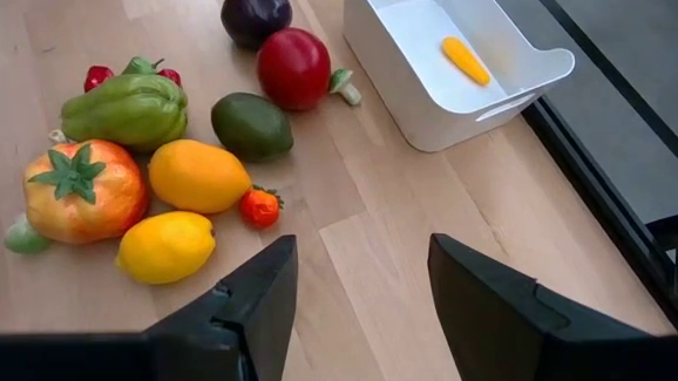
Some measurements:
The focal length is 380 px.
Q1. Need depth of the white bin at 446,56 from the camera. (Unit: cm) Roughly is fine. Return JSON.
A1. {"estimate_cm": 41}

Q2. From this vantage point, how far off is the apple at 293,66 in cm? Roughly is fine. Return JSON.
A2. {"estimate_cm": 32}

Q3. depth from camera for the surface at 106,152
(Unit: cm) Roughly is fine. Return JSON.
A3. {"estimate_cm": 27}

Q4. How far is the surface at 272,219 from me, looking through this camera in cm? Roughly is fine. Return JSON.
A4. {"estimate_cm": 30}

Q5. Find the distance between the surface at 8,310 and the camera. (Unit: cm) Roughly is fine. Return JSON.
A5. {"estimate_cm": 28}

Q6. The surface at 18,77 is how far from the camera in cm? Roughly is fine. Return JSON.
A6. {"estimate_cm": 35}

